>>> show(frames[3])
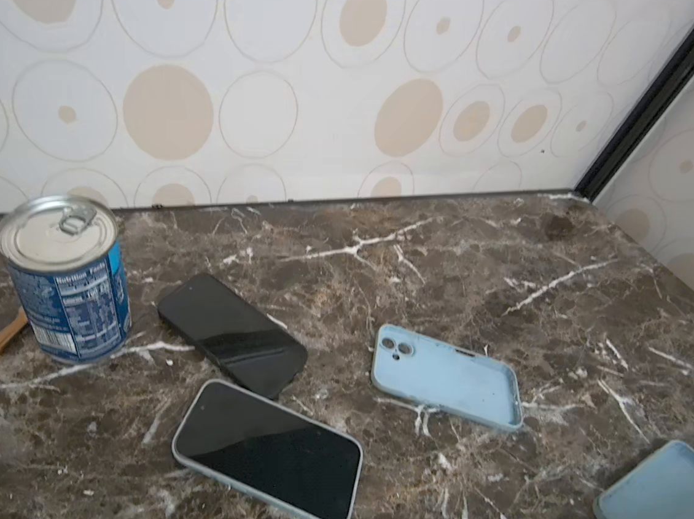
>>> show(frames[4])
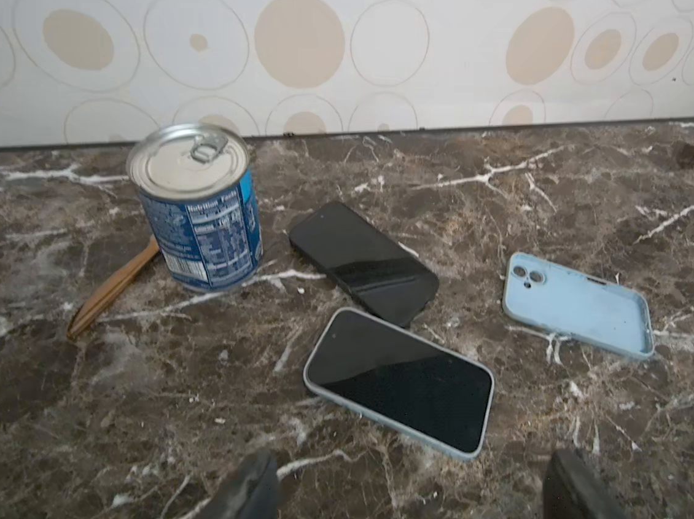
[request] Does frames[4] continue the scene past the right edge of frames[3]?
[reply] No.
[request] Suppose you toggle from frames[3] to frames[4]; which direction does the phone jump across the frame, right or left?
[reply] Right.
